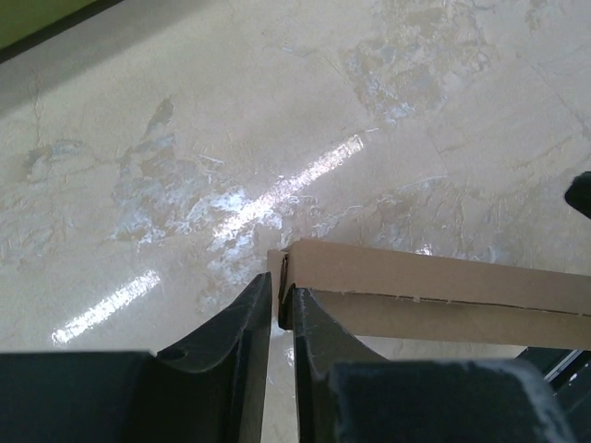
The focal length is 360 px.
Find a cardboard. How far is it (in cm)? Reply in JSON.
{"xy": [380, 293], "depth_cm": 14.3}
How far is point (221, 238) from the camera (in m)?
0.28
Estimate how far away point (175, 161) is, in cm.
27.9
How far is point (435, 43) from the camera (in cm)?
32.2
